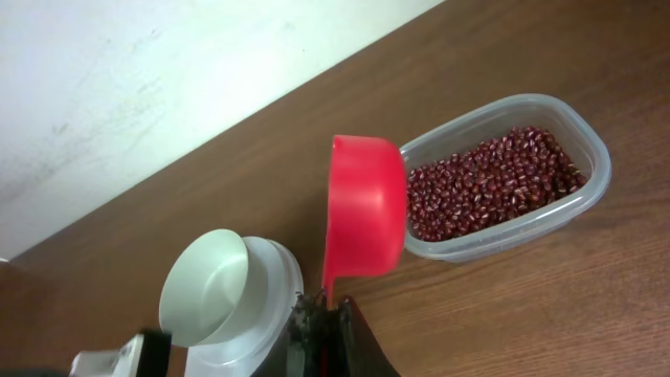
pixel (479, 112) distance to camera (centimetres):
29.8
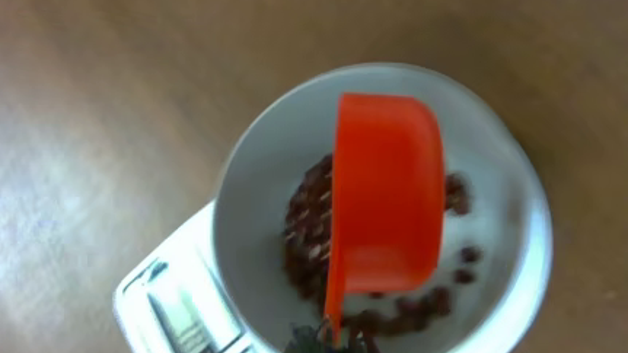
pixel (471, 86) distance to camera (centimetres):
27.2
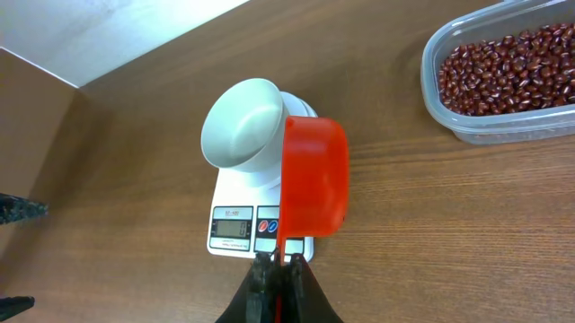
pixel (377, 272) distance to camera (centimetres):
28.7
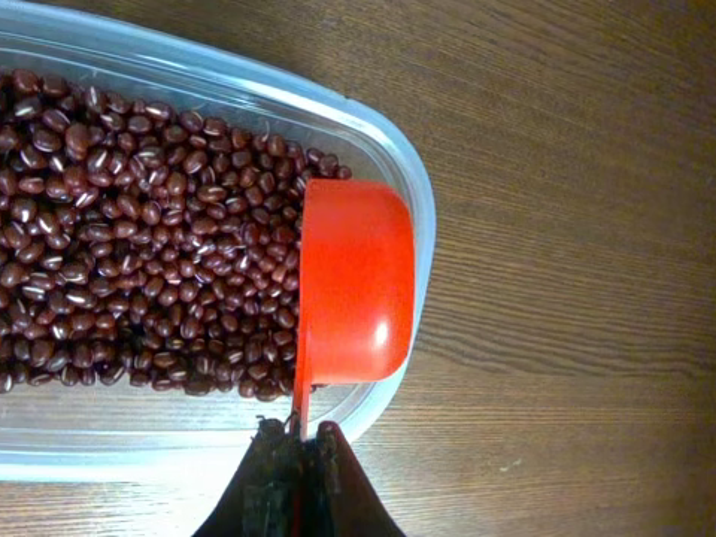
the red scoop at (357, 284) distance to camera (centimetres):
11.5
